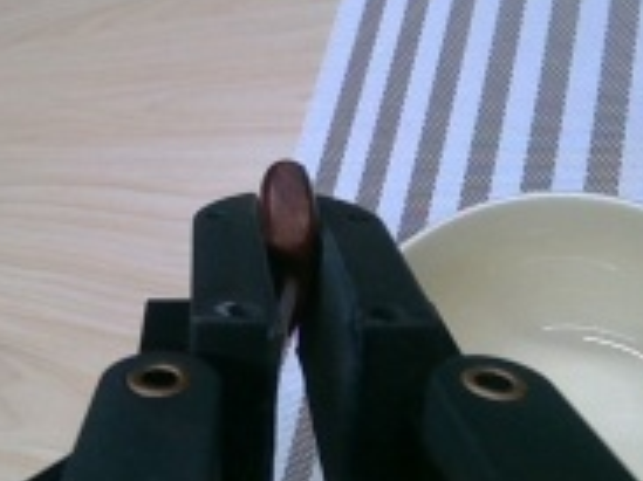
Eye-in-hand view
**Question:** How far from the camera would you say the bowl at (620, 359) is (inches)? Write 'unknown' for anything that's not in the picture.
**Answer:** 10.2 inches.

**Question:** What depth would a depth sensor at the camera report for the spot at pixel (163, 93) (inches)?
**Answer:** 16.8 inches.

